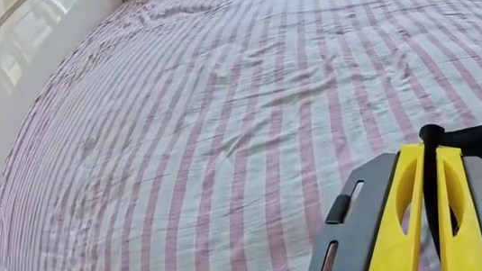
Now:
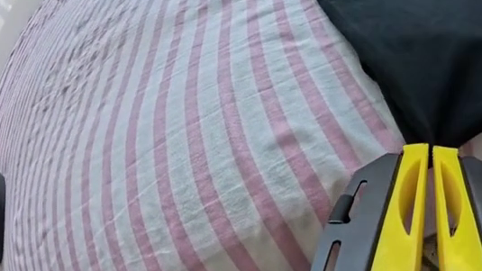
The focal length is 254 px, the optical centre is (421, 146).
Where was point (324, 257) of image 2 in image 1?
on the gripper
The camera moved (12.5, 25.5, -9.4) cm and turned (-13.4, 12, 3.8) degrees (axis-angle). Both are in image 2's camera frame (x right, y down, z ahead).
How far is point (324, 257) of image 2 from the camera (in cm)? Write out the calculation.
Match in image 1: it moves with the camera, so can't triangulate
Estimated depth ≈ 7.1 cm
